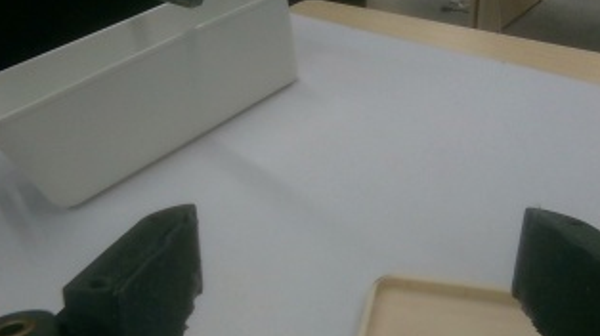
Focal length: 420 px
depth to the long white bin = 0.318 metres
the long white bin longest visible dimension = 0.261 metres
